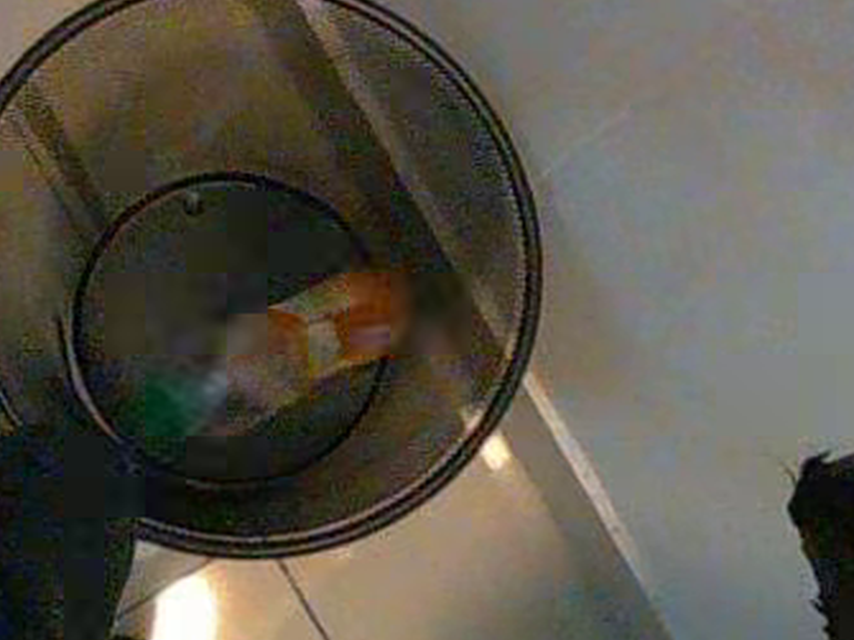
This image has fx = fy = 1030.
1. How far does the bottle seen at (342,325) extend at its longest in mm?
I'd guess 194 millimeters.
2. Teleop here, how wide is the bottle seen at (342,325) so I can set the jaws in mm?
Maybe 66 millimeters.
3. Estimate how far from the lens the bottle seen at (342,325) is. (Unit: mm)
About 662 millimeters.
